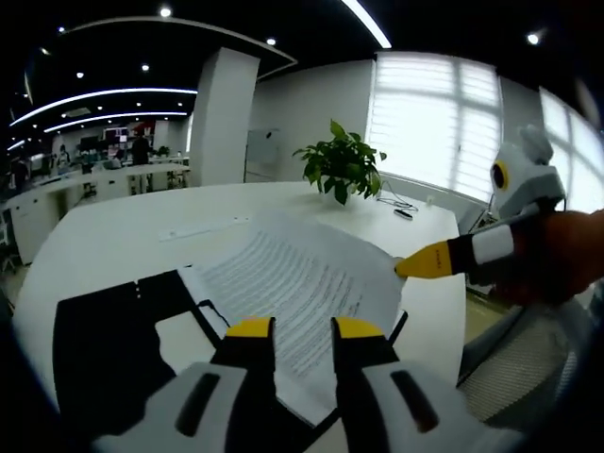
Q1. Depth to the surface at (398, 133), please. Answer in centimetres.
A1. approximately 205.2 cm

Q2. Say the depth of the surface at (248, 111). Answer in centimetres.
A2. approximately 262.1 cm

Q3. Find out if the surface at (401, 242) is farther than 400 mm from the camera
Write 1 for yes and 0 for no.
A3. 1

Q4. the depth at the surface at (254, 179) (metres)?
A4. approximately 3.858 m

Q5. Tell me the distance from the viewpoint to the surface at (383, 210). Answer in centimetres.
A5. approximately 93.4 cm

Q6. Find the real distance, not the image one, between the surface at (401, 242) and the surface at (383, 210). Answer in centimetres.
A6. approximately 40.7 cm

